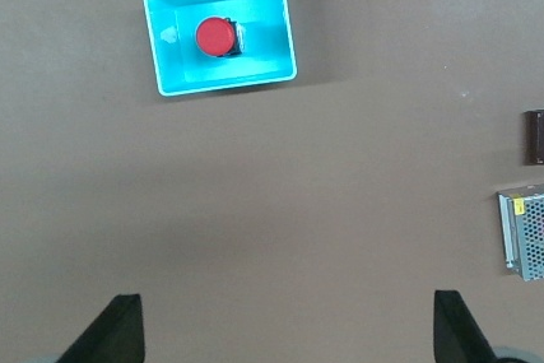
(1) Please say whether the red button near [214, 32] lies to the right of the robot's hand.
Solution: No.
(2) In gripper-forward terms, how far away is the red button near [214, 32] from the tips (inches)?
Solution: 13.1
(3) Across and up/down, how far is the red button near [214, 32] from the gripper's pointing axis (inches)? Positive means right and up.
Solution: (-3.8, 4.6)
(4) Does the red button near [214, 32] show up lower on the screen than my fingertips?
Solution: No.
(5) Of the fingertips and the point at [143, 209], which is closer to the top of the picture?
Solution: The point at [143, 209].
